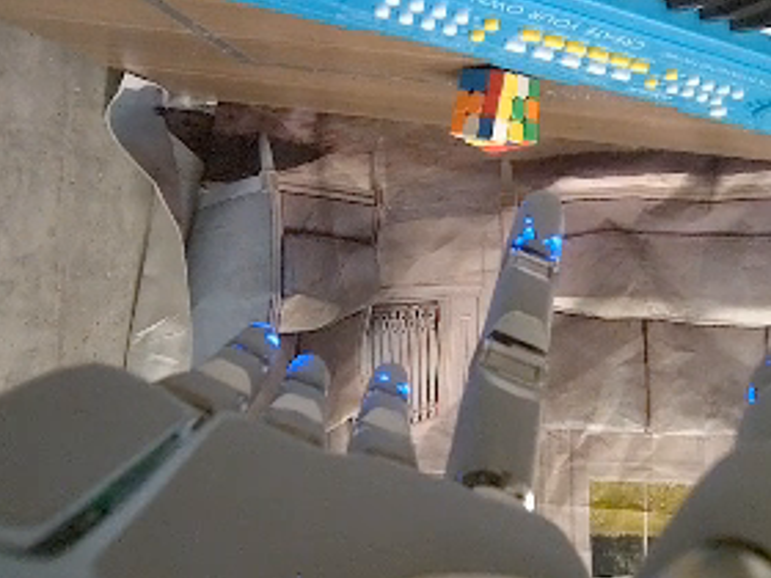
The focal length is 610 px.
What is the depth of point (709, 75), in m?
0.319
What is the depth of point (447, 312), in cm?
85.8
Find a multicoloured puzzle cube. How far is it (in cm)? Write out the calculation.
Position in the image: (499, 94)
Endpoints: (455, 110), (538, 110)
Apparent span = 538 - 455 = 83 px
Physical span ≈ 7.4 cm
Depth = focal length × physical span / apparent span = 610 × 7.4 / 83 = 54.4 cm
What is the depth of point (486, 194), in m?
0.848
